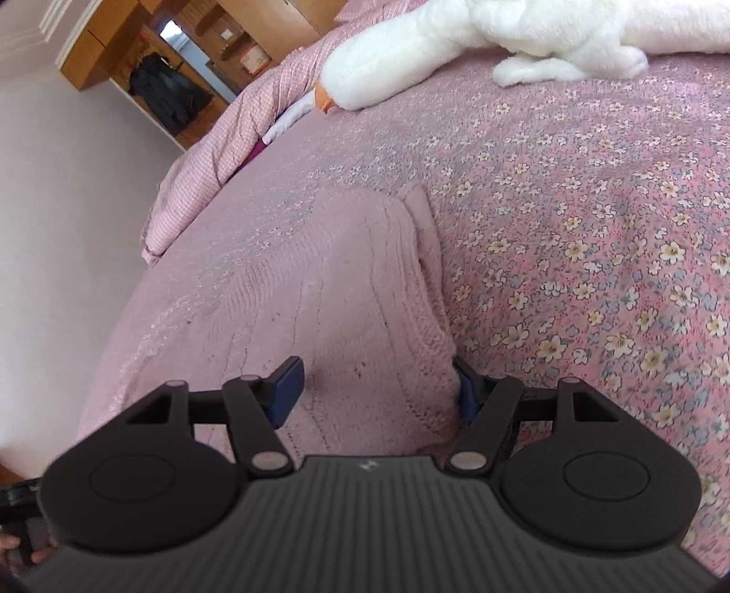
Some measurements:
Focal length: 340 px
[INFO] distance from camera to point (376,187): 29.8 cm
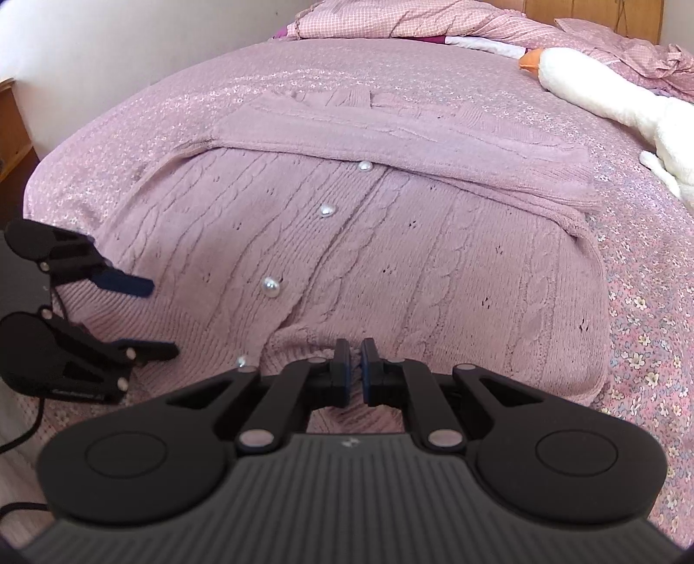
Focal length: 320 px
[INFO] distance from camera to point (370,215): 23.8 cm
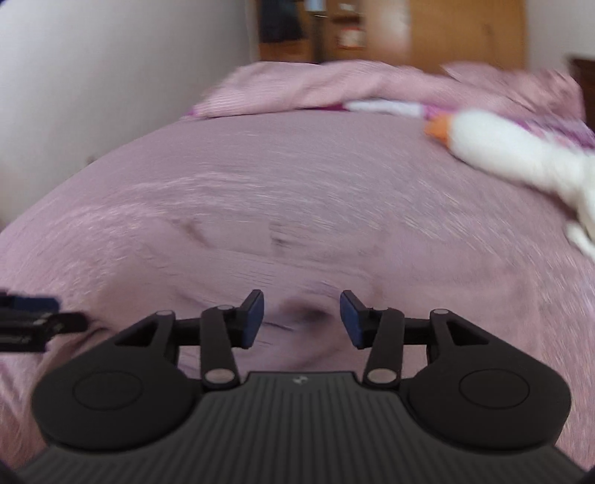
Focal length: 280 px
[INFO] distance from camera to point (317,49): 256.3 cm
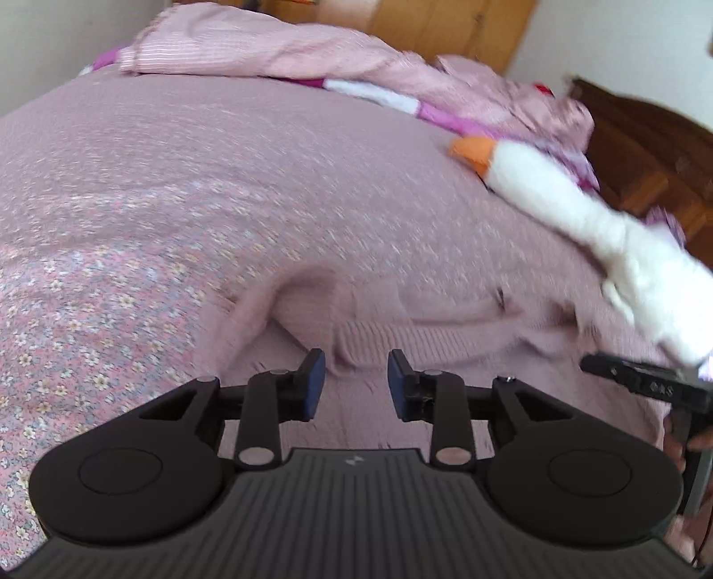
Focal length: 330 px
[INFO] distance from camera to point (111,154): 31.3 cm
